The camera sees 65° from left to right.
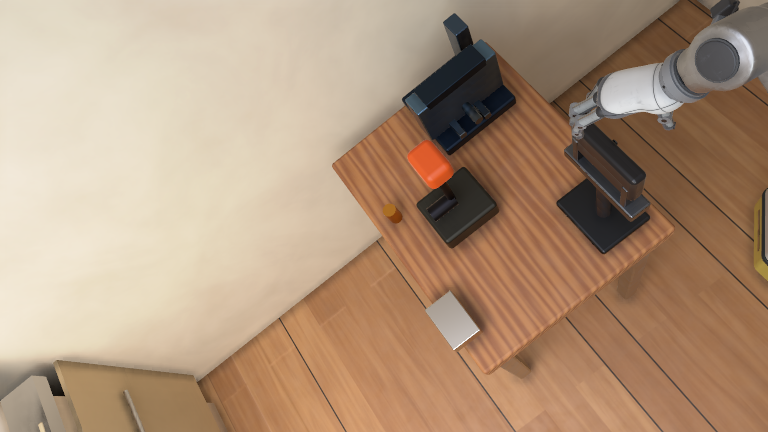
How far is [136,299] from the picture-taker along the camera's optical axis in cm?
183.2

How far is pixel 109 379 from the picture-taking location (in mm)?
1986

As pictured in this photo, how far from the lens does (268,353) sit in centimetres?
247.9

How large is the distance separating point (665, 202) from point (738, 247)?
0.275 m

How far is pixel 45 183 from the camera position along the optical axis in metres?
1.308

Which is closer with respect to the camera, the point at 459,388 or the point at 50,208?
the point at 50,208

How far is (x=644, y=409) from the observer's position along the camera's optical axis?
1.997 metres

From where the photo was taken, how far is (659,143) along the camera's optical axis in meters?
2.248

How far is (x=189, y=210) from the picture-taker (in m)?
1.655

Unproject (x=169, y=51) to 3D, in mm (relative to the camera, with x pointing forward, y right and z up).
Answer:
(1234, -438, 336)

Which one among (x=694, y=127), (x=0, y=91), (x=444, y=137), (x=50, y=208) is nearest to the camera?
(x=0, y=91)

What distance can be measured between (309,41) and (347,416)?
1.461 meters

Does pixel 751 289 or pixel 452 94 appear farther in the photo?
pixel 751 289

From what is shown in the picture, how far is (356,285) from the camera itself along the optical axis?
2.450 meters

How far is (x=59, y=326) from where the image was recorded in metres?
1.717

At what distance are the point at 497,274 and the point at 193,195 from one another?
2.703 ft

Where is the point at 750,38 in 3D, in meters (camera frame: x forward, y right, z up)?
(0.632, 0.384, 0.186)

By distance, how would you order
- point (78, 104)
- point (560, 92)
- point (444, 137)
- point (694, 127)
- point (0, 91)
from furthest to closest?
1. point (560, 92)
2. point (694, 127)
3. point (444, 137)
4. point (78, 104)
5. point (0, 91)

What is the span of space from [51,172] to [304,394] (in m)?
1.401

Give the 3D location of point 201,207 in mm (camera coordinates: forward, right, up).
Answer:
(1674, -506, 24)

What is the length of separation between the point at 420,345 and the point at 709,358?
38.63 inches

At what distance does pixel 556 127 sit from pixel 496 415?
110.2 centimetres
